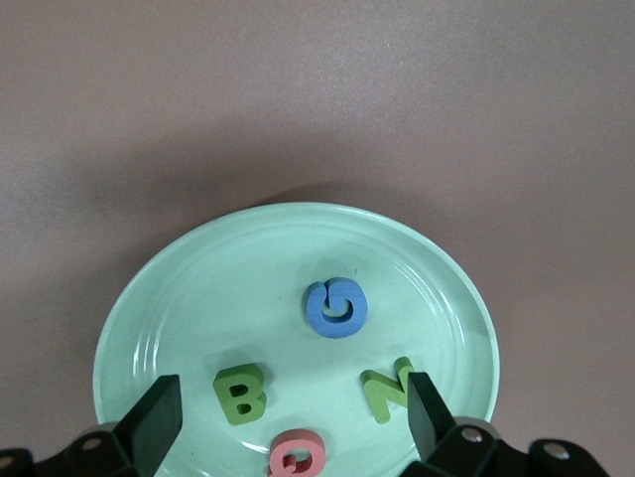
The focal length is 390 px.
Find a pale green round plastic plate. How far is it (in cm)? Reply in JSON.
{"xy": [212, 305], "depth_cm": 19.5}
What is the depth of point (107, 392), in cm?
18.1
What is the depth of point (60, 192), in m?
0.178
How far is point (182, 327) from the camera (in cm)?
19.6
